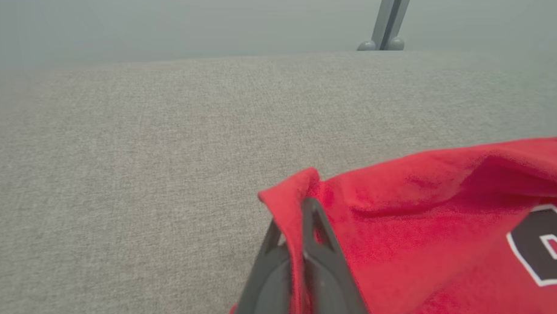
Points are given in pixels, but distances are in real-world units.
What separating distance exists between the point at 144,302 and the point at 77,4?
516 millimetres

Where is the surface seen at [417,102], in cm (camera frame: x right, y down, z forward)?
(11.6, -4.6, 23.9)

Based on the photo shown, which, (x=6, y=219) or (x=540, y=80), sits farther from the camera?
(x=540, y=80)

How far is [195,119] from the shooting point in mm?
219

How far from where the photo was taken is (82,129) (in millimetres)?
211

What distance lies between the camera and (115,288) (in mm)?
133

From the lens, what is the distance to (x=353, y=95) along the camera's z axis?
0.807 ft

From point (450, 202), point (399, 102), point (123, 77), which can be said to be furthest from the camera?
point (123, 77)

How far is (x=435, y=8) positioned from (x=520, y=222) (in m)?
0.587

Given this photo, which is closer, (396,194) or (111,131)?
(396,194)

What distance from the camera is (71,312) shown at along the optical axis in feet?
0.414

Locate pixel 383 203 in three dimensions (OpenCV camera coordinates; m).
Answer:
(0.056, 0.024, 0.152)

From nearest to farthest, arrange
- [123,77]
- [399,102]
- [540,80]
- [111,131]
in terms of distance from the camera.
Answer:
[111,131] → [399,102] → [123,77] → [540,80]

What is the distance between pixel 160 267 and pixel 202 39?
19.34 inches

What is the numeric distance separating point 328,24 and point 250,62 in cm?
34.8

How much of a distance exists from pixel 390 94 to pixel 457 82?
8.1 centimetres

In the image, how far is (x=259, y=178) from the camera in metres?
0.178

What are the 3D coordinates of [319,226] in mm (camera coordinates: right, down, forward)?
(13, 21, 88)

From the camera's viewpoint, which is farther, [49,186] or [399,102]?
[399,102]

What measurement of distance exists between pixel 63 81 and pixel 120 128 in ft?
0.311

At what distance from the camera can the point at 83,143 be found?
20.0 centimetres

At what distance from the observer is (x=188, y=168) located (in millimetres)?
184

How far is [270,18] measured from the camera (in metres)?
0.546
